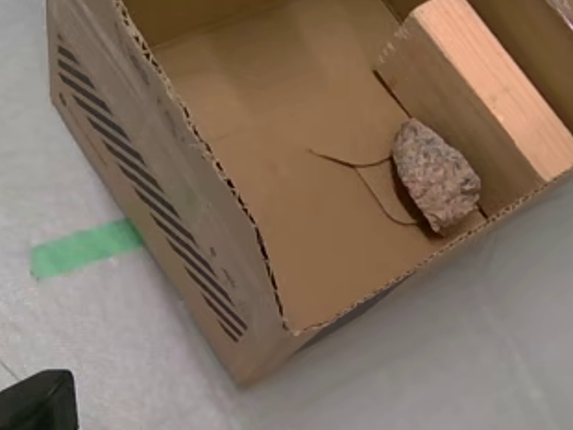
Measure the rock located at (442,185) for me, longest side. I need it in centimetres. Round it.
7 cm
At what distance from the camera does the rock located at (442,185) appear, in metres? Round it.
0.43 m
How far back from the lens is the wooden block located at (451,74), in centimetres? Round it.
42 cm
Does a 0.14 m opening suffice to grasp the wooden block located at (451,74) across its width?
yes
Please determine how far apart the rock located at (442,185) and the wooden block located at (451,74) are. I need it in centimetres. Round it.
6 cm
